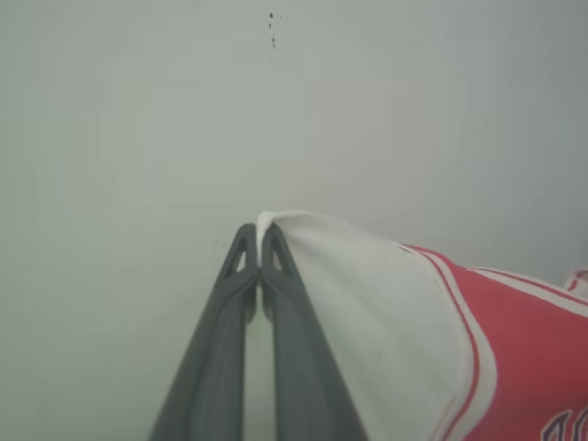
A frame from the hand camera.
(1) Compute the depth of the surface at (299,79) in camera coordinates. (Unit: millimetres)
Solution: 415 mm.
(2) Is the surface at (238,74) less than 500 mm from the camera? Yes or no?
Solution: Yes.
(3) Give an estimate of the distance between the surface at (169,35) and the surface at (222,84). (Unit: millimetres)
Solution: 87 mm.
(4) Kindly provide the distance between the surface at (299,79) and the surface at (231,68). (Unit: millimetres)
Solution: 95 mm.
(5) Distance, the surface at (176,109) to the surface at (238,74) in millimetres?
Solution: 96 mm.
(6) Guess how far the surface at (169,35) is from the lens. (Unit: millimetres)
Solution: 352 mm.
